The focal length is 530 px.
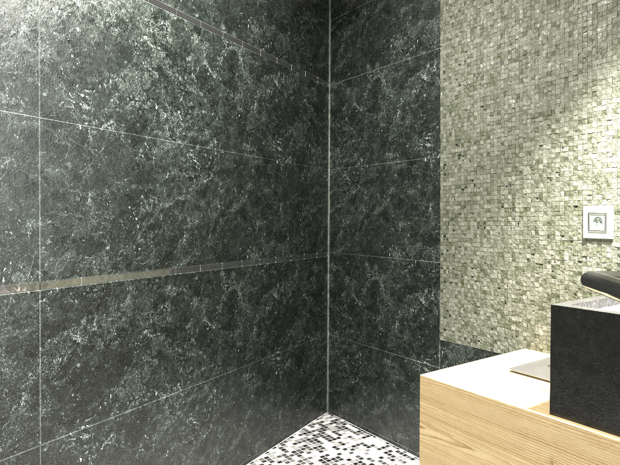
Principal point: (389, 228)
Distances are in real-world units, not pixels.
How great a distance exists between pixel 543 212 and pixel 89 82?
185 cm

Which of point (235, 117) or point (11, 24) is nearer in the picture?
point (11, 24)

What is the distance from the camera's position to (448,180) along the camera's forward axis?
270 cm

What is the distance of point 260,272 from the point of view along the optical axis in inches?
113

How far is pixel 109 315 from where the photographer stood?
201cm

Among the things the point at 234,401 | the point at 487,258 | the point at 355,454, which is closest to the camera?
the point at 487,258

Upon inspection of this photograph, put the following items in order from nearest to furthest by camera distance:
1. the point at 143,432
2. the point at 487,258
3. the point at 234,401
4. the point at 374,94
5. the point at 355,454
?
the point at 143,432 < the point at 487,258 < the point at 234,401 < the point at 355,454 < the point at 374,94

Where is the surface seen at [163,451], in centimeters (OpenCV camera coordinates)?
(-97, 95, 226)

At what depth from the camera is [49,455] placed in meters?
1.81

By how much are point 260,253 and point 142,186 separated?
0.83 m

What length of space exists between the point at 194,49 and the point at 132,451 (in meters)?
1.73

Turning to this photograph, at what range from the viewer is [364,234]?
10.6 feet

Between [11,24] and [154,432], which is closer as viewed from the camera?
[11,24]

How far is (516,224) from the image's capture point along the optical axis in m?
2.38

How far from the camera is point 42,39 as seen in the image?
1.77 m

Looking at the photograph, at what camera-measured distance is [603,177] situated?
206 centimetres

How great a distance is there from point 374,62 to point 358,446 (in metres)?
2.24

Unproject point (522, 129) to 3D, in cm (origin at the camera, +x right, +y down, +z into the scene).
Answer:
(59, -44, 235)

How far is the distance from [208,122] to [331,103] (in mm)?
1171

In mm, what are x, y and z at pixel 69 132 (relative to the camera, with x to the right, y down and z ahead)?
(-1122, -338, 1856)

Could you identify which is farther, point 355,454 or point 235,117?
point 355,454

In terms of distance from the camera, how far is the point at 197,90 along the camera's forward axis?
2.42m

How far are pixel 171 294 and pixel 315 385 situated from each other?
1.41m
